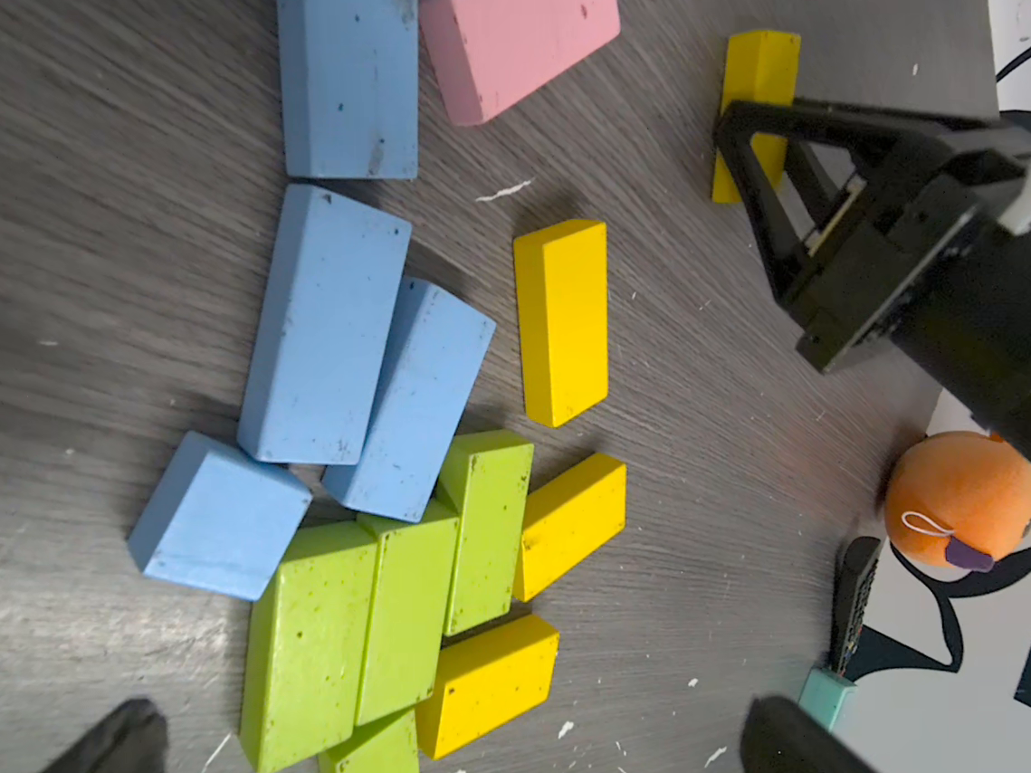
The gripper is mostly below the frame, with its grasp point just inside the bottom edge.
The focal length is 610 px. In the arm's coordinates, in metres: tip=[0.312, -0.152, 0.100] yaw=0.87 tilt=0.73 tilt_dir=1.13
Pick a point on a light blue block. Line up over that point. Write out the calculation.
Light blue block: pixel (224, 510)
Spot straight below the gripper: (251, 549)
Gap right in the image ≈ -0.005 m
Gap up in the image ≈ 0.011 m
Image right, in the arm's axes = (cos(yaw), sin(yaw)) = (cos(0.87), sin(0.87)) = (0.645, 0.764)
Image up, in the arm's axes = (-sin(yaw), cos(yaw)) = (-0.764, 0.645)
Move = gap right × image right + gap up × image up = -0.005 × (0.645, 0.764) + 0.011 × (-0.764, 0.645) = (-0.012, 0.003) m
Target = tip + move = (0.312, -0.152) + (-0.012, 0.003) = (0.300, -0.149) m
Length of the move = √((-0.012)² + 0.003²) = 0.012 m
Lined up before the move (within 0.02 m)? 0.012 < 0.02, so yes
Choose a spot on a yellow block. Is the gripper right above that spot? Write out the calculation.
Yellow block: pixel (557, 257)
Spot straight below the gripper: (251, 549)
Gap right in the image ≈ 0.106 m
Gap up in the image ≈ 0.058 m
Image right, in the arm's axes = (cos(yaw), sin(yaw)) = (cos(0.87), sin(0.87)) = (0.645, 0.764)
Image up, in the arm's axes = (-sin(yaw), cos(yaw)) = (-0.764, 0.645)
Move = gap right × image right + gap up × image up = 0.106 × (0.645, 0.764) + 0.058 × (-0.764, 0.645) = (0.024, 0.118) m
Target = tip + move = (0.312, -0.152) + (0.024, 0.118) = (0.336, -0.034) m
Length of the move = √(0.024² + 0.118²) = 0.120 m
Lined up (within 0.02 m)? 0.120 ≥ 0.02, so no
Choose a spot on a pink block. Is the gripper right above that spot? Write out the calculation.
Pink block: pixel (527, 15)
Spot straight below the gripper: (251, 549)
Gap right in the image ≈ 0.085 m
Gap up in the image ≈ 0.119 m
Image right, in the arm's axes = (cos(yaw), sin(yaw)) = (cos(0.87), sin(0.87)) = (0.645, 0.764)
Image up, in the arm's axes = (-sin(yaw), cos(yaw)) = (-0.764, 0.645)
Move = gap right × image right + gap up × image up = 0.085 × (0.645, 0.764) + 0.119 × (-0.764, 0.645) = (-0.036, 0.142) m
Target = tip + move = (0.312, -0.152) + (-0.036, 0.142) = (0.276, -0.010) m
Length of the move = √((-0.036)² + 0.142²) = 0.146 m
Lined up (within 0.02 m)? 0.146 ≥ 0.02, so no
